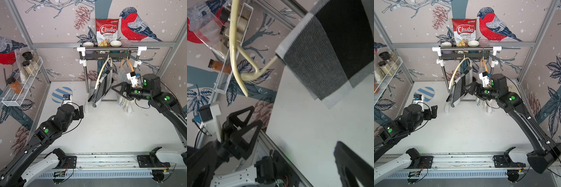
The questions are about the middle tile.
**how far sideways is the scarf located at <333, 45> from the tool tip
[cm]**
That's 10.5 cm to the right.

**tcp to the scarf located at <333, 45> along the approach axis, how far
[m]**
I'd say 0.156 m.

